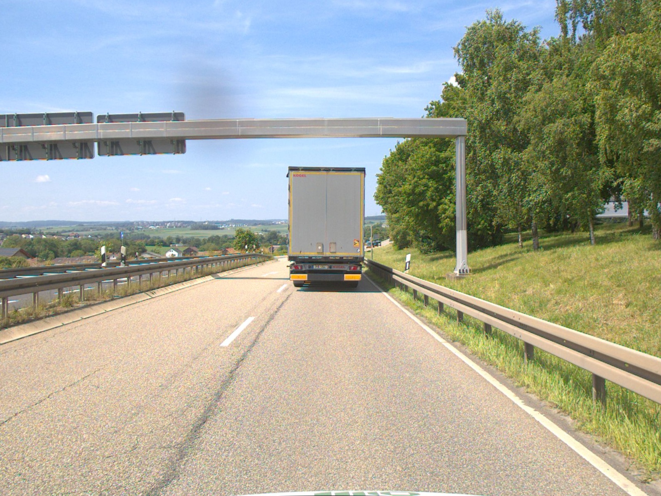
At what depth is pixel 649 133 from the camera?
19.9m

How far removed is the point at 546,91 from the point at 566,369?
21.7 m

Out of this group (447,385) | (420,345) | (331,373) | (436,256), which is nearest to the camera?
(447,385)

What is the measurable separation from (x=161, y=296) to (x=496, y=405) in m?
15.5

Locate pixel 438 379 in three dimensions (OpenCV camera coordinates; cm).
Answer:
(128, 148, 789)

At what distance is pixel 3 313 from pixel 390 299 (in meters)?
10.5

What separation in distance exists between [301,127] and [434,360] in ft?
66.7

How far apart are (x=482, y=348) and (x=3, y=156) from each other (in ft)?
90.5

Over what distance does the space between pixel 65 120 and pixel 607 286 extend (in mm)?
24134

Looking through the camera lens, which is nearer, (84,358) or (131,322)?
(84,358)

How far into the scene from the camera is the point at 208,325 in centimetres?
1294

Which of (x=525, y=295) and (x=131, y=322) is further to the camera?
(x=525, y=295)

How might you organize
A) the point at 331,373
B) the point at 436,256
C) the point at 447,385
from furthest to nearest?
the point at 436,256 > the point at 331,373 > the point at 447,385

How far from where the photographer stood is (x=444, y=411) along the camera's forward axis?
634cm

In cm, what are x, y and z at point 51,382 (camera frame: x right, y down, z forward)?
(-316, 146, 758)

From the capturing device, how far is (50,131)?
2884 cm

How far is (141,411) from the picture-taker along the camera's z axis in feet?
20.7

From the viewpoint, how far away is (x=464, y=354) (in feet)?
31.9

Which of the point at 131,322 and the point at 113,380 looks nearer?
the point at 113,380

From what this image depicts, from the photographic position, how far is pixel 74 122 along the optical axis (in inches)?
1183

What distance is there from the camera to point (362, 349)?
10049 mm

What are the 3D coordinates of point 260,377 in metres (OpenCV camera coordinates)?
(-0.84, 1.47, 7.99)

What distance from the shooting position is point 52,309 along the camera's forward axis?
48.3 ft
